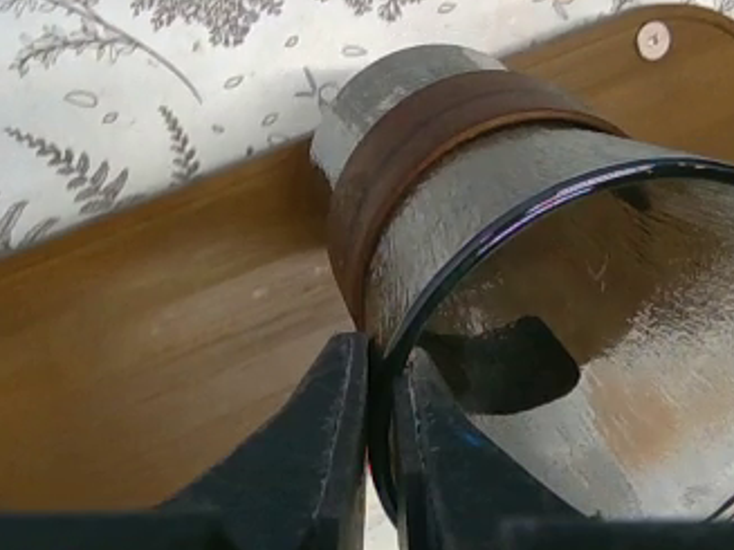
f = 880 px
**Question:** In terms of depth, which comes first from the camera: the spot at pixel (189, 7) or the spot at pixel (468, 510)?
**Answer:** It looks like the spot at pixel (468, 510) is nearer.

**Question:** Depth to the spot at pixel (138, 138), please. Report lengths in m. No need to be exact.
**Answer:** Maybe 0.26 meters.

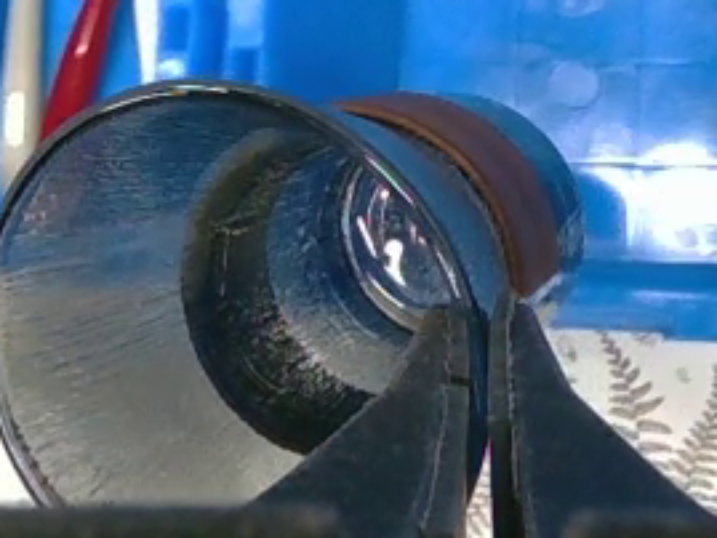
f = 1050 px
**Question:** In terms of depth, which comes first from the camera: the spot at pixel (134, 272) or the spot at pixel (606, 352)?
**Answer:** It looks like the spot at pixel (134, 272) is nearer.

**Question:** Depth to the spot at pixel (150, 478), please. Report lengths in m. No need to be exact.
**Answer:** Maybe 0.18 meters.

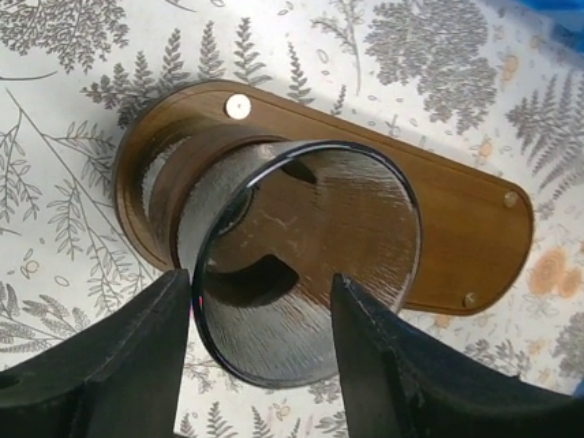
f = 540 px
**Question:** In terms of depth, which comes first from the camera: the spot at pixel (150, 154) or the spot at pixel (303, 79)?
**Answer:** It looks like the spot at pixel (150, 154) is nearer.

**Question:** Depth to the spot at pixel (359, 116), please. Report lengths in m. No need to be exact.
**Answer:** Maybe 0.32 meters.

